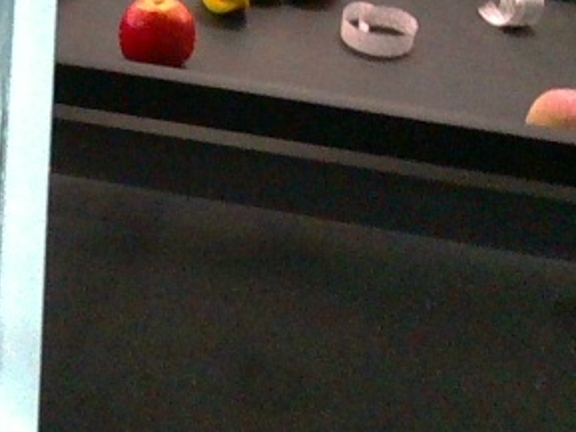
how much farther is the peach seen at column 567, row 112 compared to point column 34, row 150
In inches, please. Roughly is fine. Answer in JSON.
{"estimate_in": 24}

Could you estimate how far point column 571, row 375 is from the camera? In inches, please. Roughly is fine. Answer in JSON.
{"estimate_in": 26}

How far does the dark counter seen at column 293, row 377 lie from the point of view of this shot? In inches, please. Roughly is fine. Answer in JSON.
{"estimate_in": 24}

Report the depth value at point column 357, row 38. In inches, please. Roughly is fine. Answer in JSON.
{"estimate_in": 42}

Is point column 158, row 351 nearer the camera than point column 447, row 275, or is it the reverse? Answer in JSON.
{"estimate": "point column 158, row 351"}

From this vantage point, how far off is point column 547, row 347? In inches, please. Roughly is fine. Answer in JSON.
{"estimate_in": 27}

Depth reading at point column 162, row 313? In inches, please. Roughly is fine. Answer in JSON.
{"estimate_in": 25}

